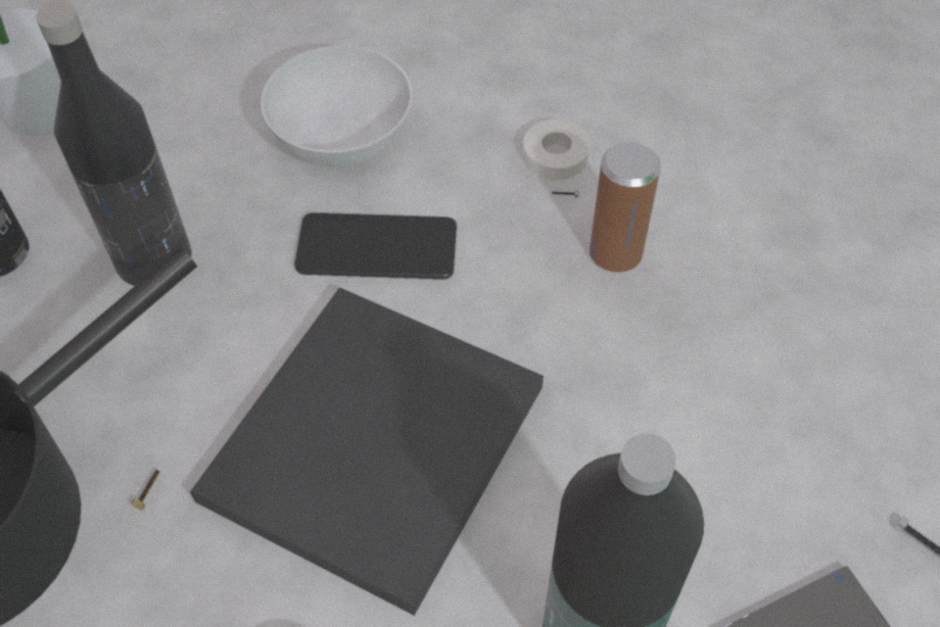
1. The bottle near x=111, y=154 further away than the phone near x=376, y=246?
no
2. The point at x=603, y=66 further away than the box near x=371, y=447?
yes
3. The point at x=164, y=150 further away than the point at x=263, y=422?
yes
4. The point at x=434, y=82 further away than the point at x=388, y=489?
yes
